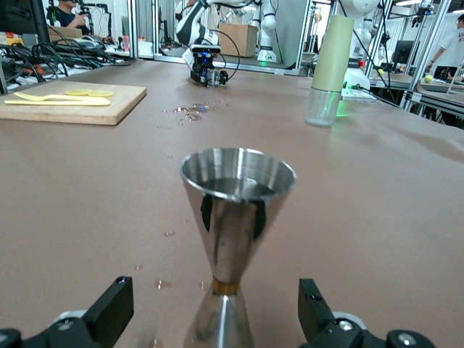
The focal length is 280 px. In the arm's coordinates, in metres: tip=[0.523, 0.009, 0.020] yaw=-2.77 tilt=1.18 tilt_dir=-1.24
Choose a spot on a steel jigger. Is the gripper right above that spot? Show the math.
Steel jigger: pixel (235, 232)
Going straight down, the gripper lands at: (216, 283)
Error right in the picture ≈ 0.008 m
Error up in the picture ≈ -0.014 m, ignoring height (the point only appears above the landing spot because of the viewpoint)
Picture right, in the arm's axes = (cos(yaw), sin(yaw)) = (cos(-2.77), sin(-2.77)) = (-0.932, -0.363)
Picture up, in the arm's axes = (-sin(yaw), cos(yaw)) = (0.363, -0.932)
Move = error right × picture right + error up × picture up = 0.008 × (-0.932, -0.363) + (-0.014) × (0.363, -0.932) = (-0.013, 0.010) m
Target = tip + move = (0.523, 0.009) + (-0.013, 0.010) = (0.510, 0.019) m
Length of the move = √((-0.013)² + 0.010²) = 0.016 m
Lined up (within 0.02 m)? 0.016 < 0.02, so yes
